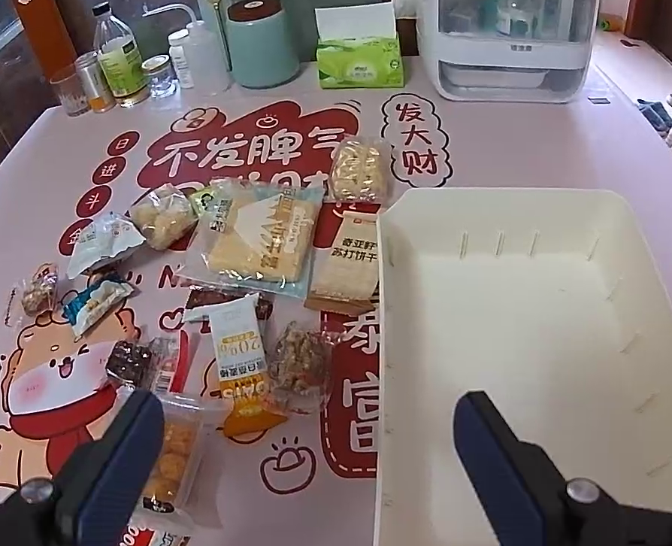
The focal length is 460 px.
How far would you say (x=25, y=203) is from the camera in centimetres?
59.4

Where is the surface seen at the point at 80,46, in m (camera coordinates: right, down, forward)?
(-0.498, -0.452, 0.726)

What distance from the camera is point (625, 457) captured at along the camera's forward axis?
1.004 feet

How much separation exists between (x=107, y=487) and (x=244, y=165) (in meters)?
0.542

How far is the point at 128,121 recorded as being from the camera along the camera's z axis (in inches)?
27.54

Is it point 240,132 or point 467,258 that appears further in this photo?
point 240,132

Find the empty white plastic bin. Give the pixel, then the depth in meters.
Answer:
(532, 357), 0.378 meters

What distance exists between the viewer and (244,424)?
0.356 metres

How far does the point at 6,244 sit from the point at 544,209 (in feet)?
2.256

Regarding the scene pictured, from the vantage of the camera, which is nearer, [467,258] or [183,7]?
[467,258]

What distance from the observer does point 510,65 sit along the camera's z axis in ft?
1.833

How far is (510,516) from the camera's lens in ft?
0.266

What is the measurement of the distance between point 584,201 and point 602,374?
0.162 m

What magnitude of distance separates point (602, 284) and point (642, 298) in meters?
0.071

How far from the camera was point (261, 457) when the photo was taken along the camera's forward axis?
0.347 metres

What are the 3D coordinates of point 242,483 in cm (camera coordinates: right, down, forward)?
(-7.3, 16.8, 33.4)

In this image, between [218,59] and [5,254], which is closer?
[5,254]

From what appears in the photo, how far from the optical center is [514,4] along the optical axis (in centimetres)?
51.6
